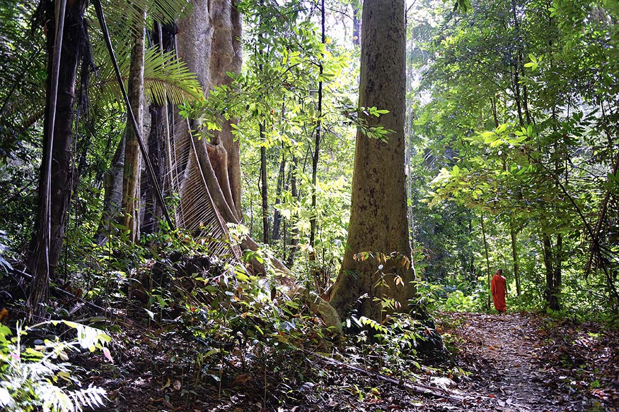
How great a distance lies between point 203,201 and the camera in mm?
6453

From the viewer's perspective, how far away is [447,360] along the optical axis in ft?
17.5

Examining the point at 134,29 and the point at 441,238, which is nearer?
the point at 134,29

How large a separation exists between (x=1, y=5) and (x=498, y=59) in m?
10.5

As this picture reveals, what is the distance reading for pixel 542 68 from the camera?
7.07 meters

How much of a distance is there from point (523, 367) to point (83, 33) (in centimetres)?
608

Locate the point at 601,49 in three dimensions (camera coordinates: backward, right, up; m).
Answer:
(-5.23, 3.68, 1.96)

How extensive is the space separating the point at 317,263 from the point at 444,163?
14.1 metres

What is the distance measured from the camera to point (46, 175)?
8.04 feet

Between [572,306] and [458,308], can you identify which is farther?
[458,308]

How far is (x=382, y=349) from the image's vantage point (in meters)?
4.43

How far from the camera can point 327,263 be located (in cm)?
665

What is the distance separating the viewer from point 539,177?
5.30 meters

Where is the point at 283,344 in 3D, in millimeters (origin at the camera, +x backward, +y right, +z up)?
(-3566, -221, -1191)

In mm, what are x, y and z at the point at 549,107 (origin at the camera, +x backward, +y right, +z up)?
(-6113, 3540, 1449)

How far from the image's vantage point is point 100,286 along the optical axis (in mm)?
3555

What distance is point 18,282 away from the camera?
8.30 ft

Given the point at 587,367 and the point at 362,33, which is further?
the point at 362,33

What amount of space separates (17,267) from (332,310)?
129 inches

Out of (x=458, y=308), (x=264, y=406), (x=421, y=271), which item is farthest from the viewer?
(x=458, y=308)

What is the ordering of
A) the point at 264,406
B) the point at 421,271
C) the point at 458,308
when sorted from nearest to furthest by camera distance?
the point at 264,406, the point at 421,271, the point at 458,308

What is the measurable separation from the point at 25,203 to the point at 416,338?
4.66 m

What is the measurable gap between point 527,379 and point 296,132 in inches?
188
